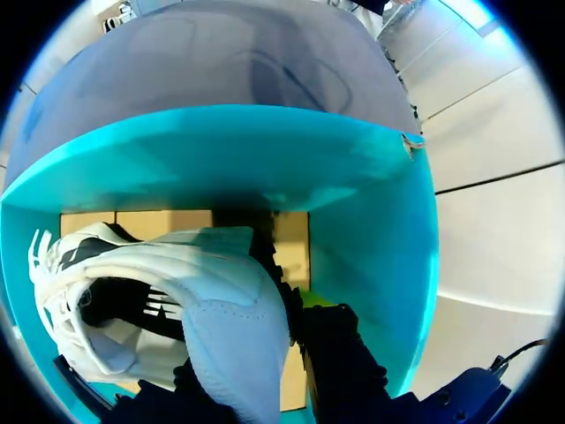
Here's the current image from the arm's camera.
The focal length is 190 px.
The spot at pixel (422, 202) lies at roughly 0.054 meters from the camera.
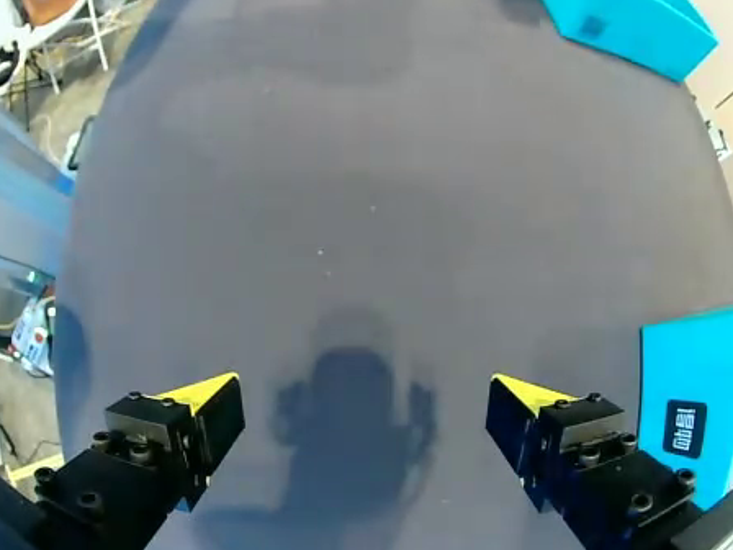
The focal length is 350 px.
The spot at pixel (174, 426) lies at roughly 0.068 meters from the camera.
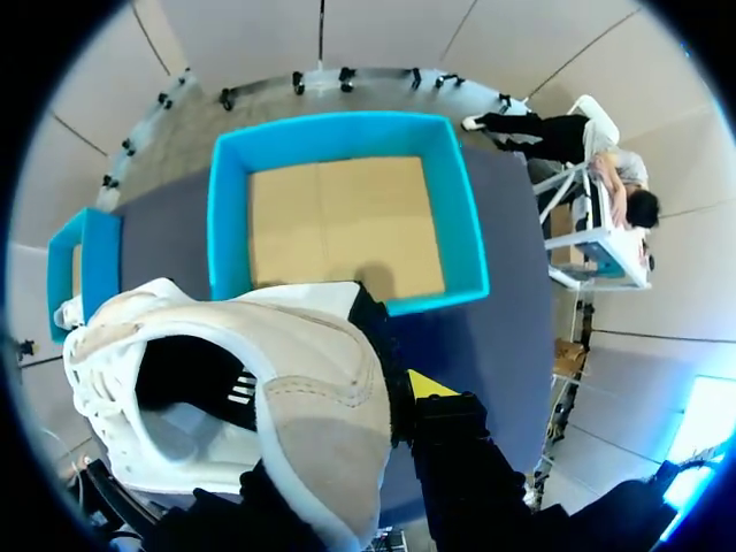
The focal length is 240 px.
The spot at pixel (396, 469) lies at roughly 0.429 meters from the camera.
